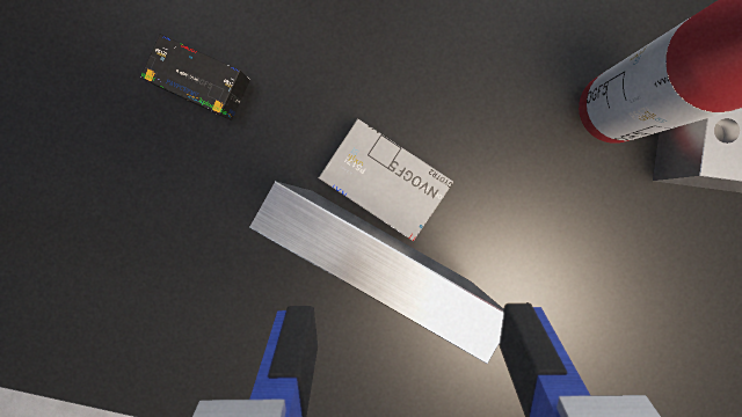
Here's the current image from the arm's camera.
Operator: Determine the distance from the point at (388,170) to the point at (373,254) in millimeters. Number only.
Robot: 114
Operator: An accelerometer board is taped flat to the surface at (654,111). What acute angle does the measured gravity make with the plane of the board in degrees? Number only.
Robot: 0
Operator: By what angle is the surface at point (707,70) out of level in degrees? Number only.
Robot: 65
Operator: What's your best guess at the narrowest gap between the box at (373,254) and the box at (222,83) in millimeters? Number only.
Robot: 97
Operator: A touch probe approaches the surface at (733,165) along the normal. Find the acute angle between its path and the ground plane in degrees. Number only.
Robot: 90
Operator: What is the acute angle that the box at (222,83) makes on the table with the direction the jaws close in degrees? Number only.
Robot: 26
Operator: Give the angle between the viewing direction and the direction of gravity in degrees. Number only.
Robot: 2
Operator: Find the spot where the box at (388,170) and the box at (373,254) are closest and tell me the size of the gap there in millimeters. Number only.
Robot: 6
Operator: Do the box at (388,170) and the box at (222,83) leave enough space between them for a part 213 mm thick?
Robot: no
